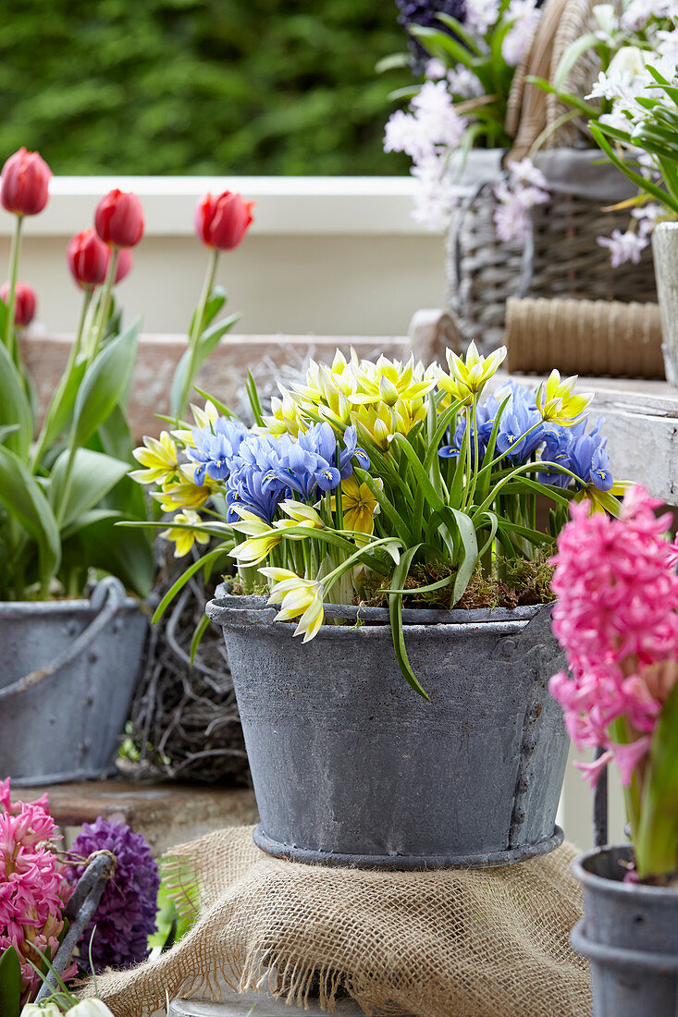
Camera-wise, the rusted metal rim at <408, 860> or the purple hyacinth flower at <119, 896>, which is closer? the rusted metal rim
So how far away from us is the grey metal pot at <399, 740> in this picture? 1110 millimetres
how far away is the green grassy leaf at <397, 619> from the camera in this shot 1058 millimetres
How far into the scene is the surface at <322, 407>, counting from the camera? 1139 millimetres
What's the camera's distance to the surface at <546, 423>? 1162 millimetres
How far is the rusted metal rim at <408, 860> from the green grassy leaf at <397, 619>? 189 millimetres
